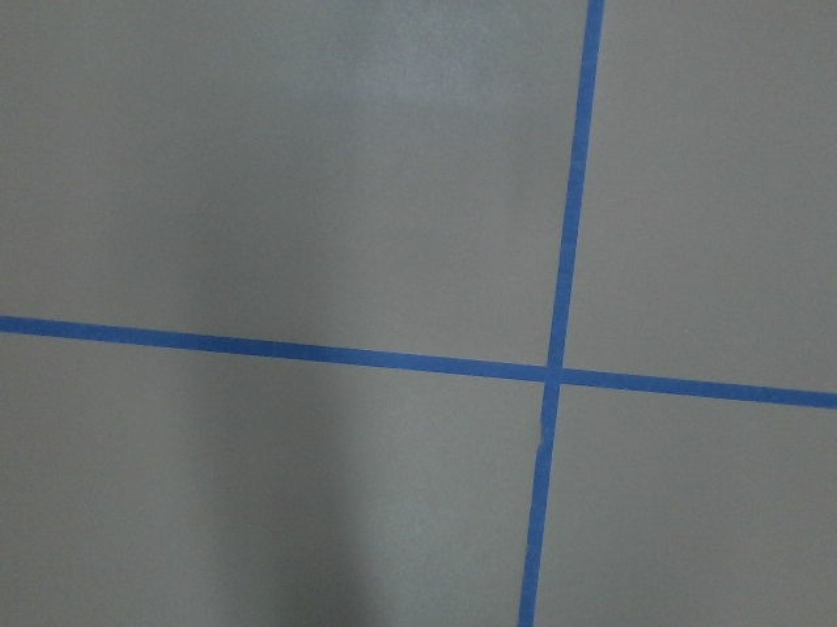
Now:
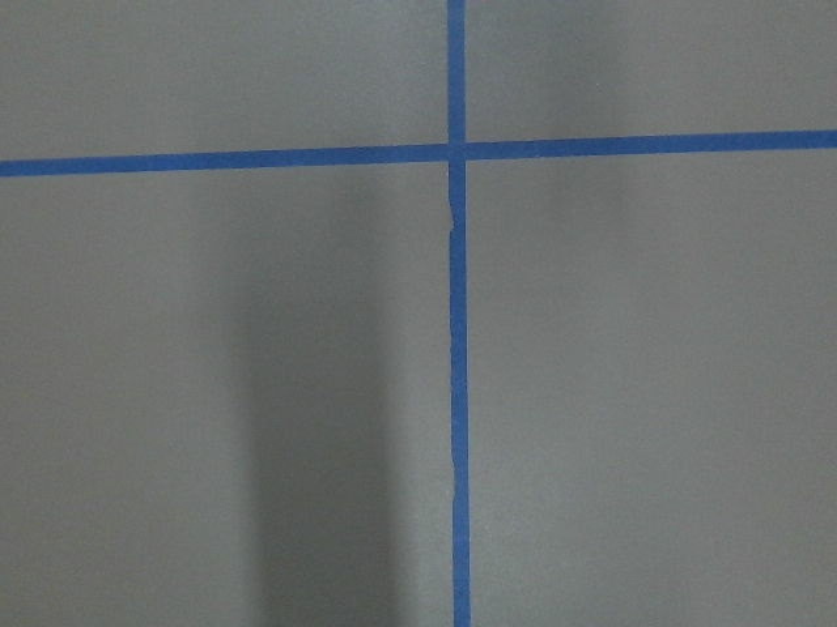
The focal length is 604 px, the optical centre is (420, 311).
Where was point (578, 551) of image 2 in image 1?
out of view
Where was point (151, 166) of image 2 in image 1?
[255, 351]
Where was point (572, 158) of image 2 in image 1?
[655, 394]
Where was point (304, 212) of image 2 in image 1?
[402, 413]
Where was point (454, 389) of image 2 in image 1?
[523, 592]
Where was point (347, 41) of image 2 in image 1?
[464, 259]
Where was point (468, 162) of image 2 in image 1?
[562, 386]
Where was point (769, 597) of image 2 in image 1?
out of view
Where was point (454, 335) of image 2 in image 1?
[529, 542]
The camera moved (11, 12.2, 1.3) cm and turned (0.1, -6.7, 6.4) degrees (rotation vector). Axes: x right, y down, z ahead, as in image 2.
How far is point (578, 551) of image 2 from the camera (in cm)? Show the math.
Same point in image 1: out of view, so can't triangulate
Depth by eye ≈ 36.0 cm
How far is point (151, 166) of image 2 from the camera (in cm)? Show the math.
Same point in image 1: (255, 351)
Lens distortion: small
With the camera's turn undone = (255, 351) rotated by (-0.1, 6.7, -6.4) degrees = (334, 365)
Disparity in y = 365 - 166 = 199 px
Pixels from centre = 365 - 311 = 54 px
Depth = (focal length × move down - pixels from centre × move ahead) / disparity = (604 × 12.2 - 54 × 1.3) / 199 = (7368.8 - 70.2) / 199 = 7298.6 / 199 = 36.7 cm
